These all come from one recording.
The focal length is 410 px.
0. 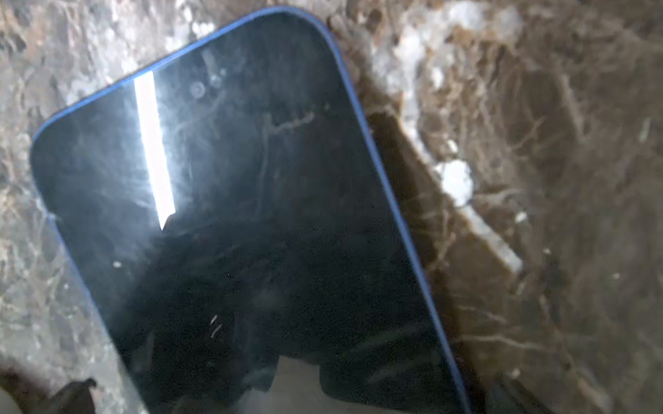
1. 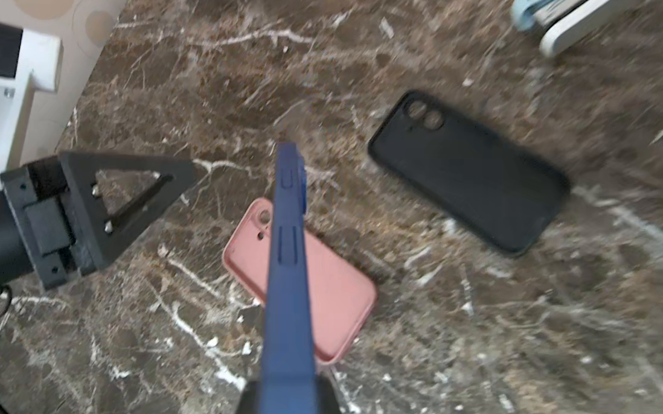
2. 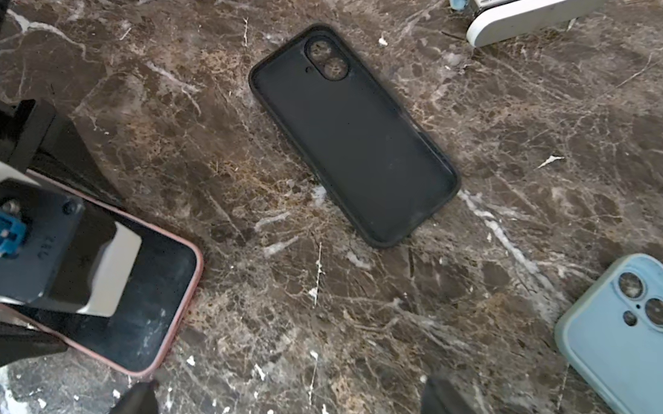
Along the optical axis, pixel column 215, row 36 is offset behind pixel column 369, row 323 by 4.8 cm.
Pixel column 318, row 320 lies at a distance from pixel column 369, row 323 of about 2.9 cm.
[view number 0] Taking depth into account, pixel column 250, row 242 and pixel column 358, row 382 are 4.1 cm apart.
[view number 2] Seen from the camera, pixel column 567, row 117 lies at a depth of 28.8 cm.
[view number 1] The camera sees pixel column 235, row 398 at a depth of 36.4 cm.
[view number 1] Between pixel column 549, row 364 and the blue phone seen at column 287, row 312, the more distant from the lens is pixel column 549, row 364.
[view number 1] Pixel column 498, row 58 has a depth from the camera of 35.7 cm.
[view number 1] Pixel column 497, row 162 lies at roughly 33.1 cm from the camera.
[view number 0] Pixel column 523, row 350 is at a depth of 10.2 cm.
